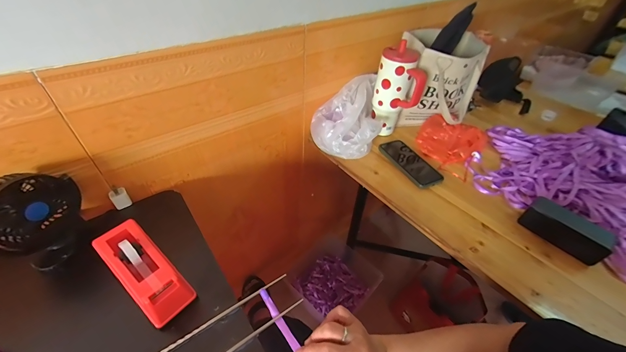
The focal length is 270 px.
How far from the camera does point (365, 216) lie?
1453mm

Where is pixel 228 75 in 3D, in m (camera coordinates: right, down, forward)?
(-0.167, -0.198, 0.534)

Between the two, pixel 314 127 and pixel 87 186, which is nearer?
pixel 87 186

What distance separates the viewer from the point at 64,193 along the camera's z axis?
43.9 cm

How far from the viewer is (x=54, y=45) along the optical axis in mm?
404

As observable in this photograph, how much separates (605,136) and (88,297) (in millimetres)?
1210

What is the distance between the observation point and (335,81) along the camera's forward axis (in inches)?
28.76

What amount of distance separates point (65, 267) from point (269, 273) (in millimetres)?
703

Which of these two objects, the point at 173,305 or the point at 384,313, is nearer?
the point at 173,305

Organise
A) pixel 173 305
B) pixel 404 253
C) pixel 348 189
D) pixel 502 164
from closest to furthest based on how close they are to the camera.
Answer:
pixel 173 305 < pixel 502 164 < pixel 348 189 < pixel 404 253

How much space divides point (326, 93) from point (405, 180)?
309 millimetres

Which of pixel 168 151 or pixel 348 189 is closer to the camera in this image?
pixel 168 151

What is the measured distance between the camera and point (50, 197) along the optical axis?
0.429 meters

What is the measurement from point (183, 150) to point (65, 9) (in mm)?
272

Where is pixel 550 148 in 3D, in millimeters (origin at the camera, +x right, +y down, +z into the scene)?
(606, -71, 695)

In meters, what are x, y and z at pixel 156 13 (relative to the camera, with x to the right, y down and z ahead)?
(-0.261, -0.272, 0.454)

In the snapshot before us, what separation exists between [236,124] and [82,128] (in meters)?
0.271

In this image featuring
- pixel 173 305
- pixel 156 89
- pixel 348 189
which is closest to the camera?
pixel 173 305

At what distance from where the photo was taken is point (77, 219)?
0.469m

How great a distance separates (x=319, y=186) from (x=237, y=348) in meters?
0.628

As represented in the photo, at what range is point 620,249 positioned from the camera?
50.9 centimetres

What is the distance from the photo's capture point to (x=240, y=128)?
0.634 meters

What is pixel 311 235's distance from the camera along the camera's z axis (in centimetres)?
112.4
